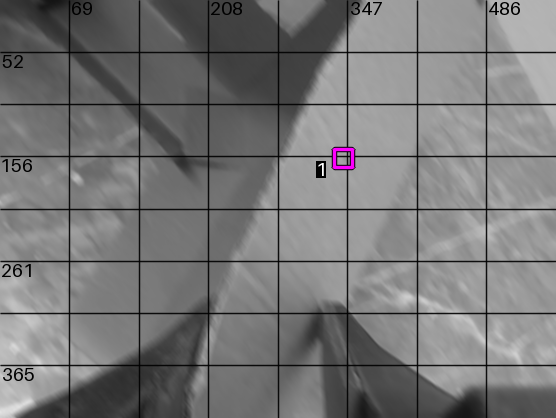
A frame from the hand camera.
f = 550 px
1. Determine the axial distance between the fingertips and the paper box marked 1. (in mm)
21 millimeters
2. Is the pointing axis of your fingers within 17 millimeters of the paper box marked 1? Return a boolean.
False
